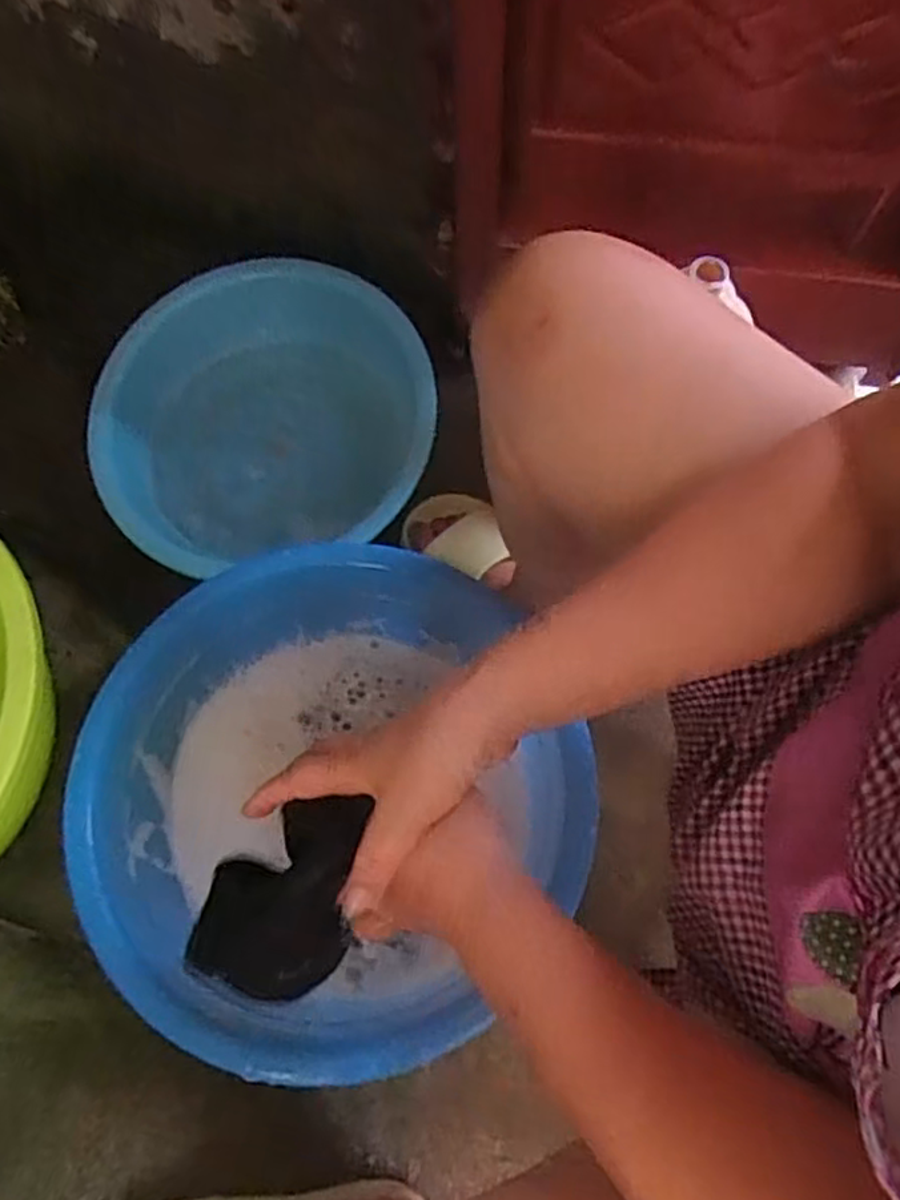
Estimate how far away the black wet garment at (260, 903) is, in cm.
43.3
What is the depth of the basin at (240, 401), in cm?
84.7
